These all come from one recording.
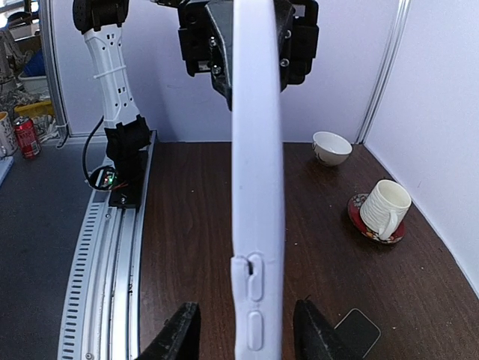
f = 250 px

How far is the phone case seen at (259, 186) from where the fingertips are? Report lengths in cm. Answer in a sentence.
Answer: The phone case seen at (259, 186) sits 6.4cm from the gripper's fingertips.
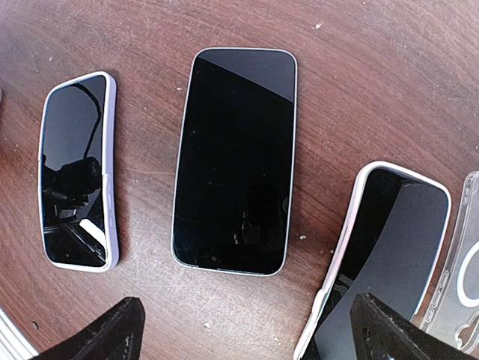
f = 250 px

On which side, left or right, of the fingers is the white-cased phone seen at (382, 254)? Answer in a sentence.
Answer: To reach the white-cased phone seen at (382, 254), the hand has to go right.
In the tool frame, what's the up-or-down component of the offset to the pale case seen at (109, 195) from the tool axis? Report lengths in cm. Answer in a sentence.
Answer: The gripper's vertical error to the pale case seen at (109, 195), expressed in its own frame, is 1.3cm up.
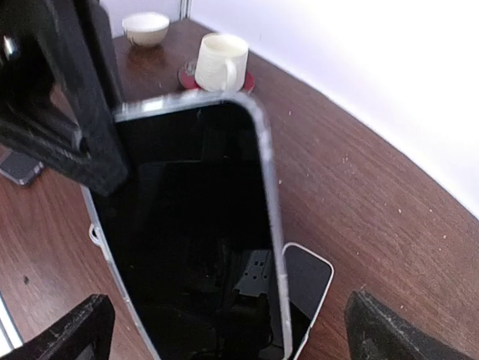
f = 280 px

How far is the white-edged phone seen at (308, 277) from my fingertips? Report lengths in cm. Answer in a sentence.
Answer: Measured at the fingertips, my distance to the white-edged phone seen at (308, 277) is 26.6cm.
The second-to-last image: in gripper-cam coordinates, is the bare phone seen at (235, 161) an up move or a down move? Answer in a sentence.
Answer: Going by the hand-eye camera, the hand must shift toward the bare phone seen at (235, 161) up.
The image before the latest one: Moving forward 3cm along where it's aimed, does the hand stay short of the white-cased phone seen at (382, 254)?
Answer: Yes
